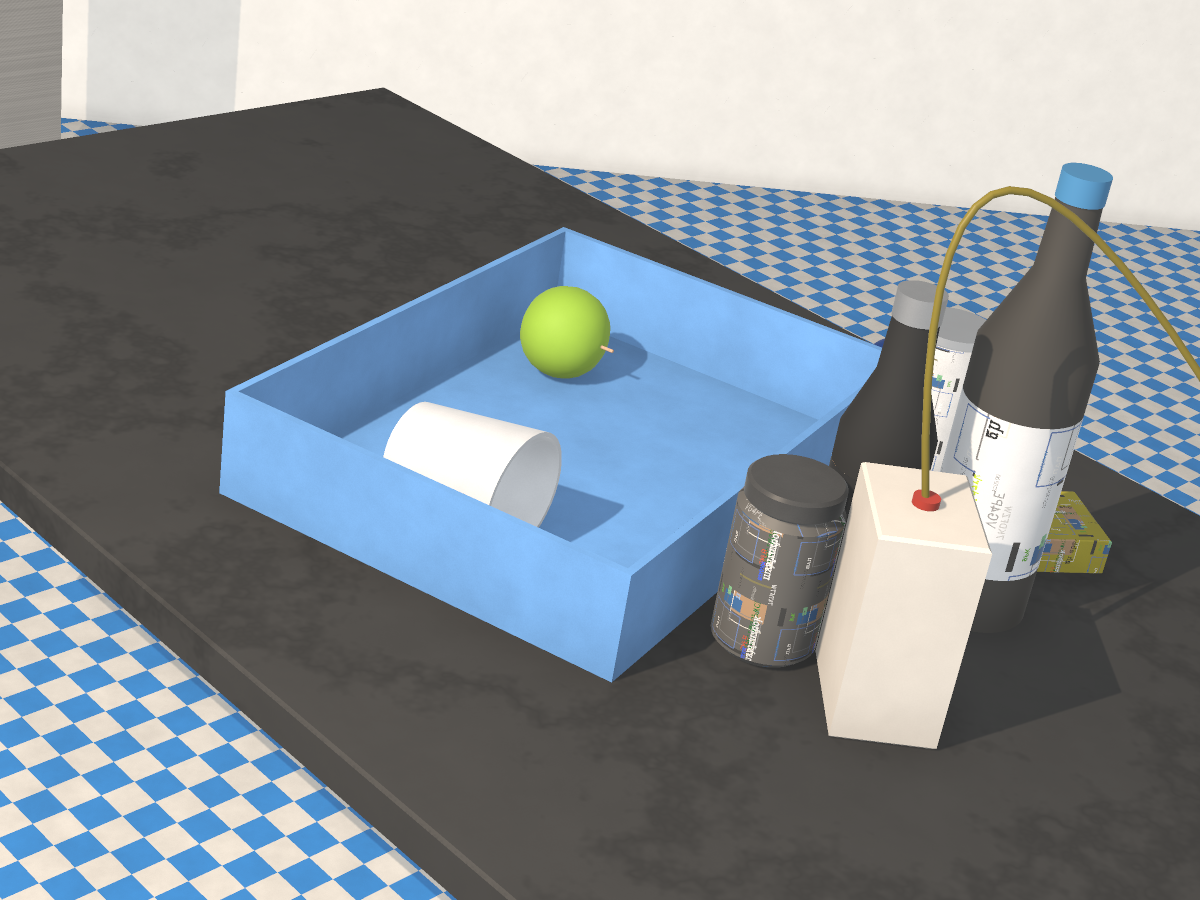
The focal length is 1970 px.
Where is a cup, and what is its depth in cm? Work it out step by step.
Position in the image: (480, 458)
Opposite edges: (403, 416), (556, 485)
Size in the image = √((556 − 403)² + (485 − 416)²) = 168 px
Real size ≈ 10.9 cm
Distance = focal length × real size ÷ size in the image = 1970 × 10.9 ÷ 168 = 127.8 cm
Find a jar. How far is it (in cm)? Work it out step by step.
Position in the image: (780, 560)
Opposite edges: (755, 664), (803, 457)
Size in the image = √((803 − 755)² + (664 − 457)²) = 212 px
Real size ≈ 12.7 cm
Distance = focal length × real size ÷ size in the image = 1970 × 12.7 ÷ 212 = 118.0 cm
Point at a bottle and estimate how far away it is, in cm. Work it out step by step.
Position in the image: (1029, 399)
Opposite edges: (958, 403), (1076, 439)
Size in the image = √((1076 − 958)² + (439 − 403)²) = 123 px
Real size ≈ 7.5 cm
Distance = focal length × real size ÷ size in the image = 1970 × 7.5 ÷ 123 = 120.1 cm
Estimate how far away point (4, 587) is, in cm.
249.9
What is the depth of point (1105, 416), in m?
3.414
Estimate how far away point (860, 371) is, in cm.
145.3
